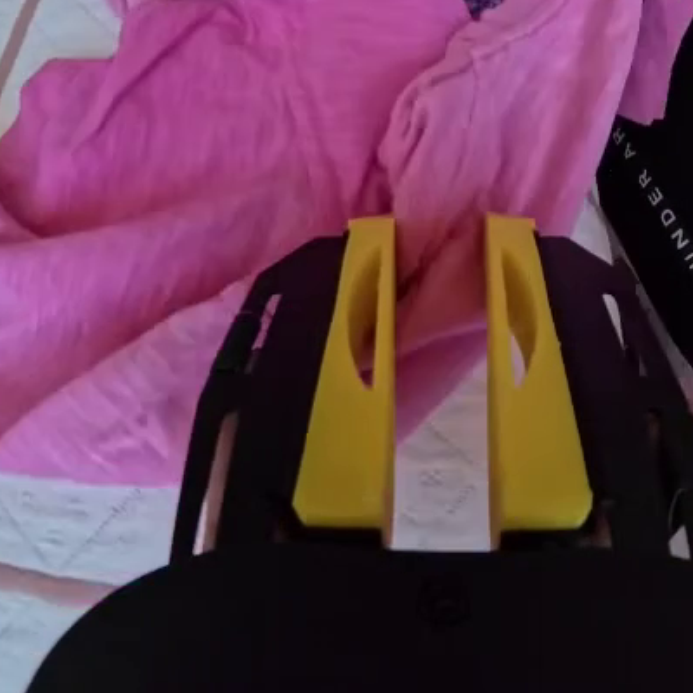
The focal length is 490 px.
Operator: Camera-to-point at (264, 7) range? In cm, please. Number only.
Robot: 18.3
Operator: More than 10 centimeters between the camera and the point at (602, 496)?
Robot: Nope.
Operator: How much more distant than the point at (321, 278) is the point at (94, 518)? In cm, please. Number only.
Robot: 7.8
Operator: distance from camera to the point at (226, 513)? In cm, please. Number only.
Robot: 7.3
